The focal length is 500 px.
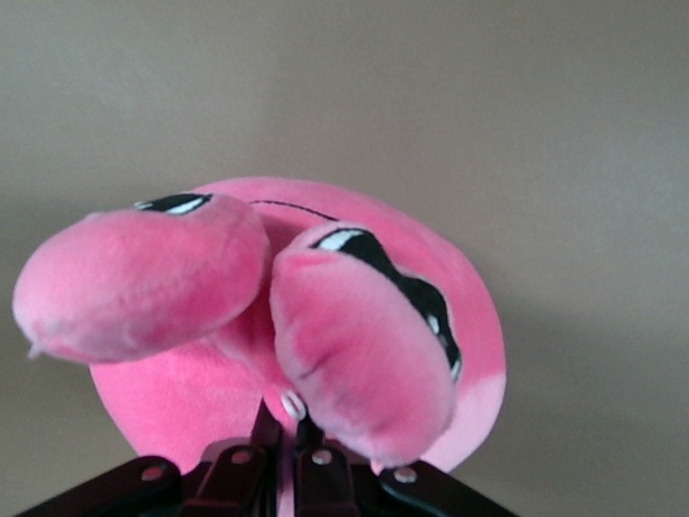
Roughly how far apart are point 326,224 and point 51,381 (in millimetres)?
249

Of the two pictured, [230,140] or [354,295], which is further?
[230,140]

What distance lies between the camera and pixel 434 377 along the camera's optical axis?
0.394 ft

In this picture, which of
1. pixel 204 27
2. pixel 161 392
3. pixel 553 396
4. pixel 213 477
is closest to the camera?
pixel 213 477

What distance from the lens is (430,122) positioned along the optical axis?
289 millimetres

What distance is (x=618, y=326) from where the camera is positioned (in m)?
0.301

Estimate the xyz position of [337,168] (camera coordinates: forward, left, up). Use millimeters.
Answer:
(292, 4, 53)

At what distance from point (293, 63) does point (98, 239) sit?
20.4 cm

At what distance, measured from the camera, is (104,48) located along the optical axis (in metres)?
0.285

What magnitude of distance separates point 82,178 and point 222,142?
0.288ft

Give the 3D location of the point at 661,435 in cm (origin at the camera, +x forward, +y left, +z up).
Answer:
(30.8, -18.9, -10.6)

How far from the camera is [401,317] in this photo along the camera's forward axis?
0.126m

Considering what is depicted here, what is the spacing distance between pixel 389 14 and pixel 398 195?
103mm

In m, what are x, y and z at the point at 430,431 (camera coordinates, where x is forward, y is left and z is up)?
(0.118, -0.020, -0.040)

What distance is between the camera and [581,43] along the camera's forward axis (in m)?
0.284

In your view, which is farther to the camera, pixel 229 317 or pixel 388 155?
pixel 388 155

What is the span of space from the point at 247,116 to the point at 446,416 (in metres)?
0.222

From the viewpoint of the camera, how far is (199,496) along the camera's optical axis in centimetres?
10.3

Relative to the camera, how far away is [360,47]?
0.934ft

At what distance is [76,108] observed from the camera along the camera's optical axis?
289 millimetres

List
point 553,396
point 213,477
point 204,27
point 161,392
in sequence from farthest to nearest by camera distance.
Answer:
point 553,396, point 204,27, point 161,392, point 213,477

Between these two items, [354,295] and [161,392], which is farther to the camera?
[161,392]

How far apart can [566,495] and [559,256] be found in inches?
5.76
